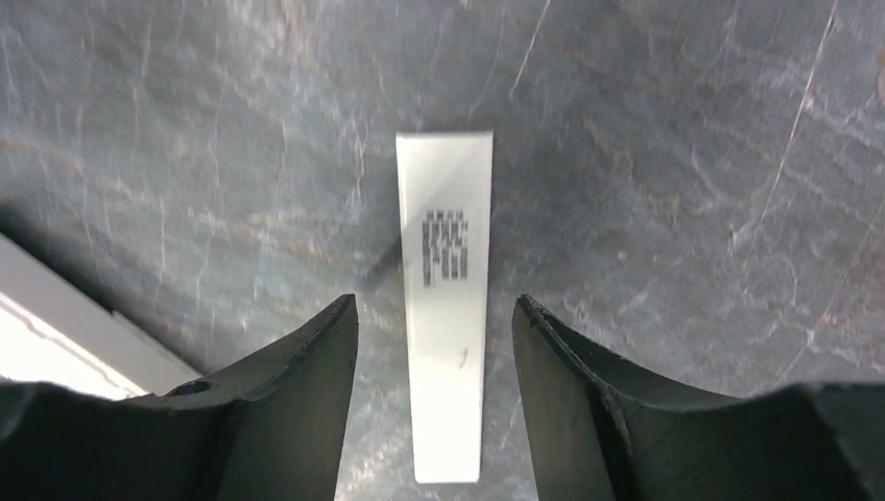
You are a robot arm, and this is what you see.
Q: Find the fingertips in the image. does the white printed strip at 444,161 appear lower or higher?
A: Higher
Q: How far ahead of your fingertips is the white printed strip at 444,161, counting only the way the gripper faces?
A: About 2.8 centimetres
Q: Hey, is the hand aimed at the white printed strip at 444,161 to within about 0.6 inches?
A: No
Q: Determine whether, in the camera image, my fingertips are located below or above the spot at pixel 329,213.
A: Below
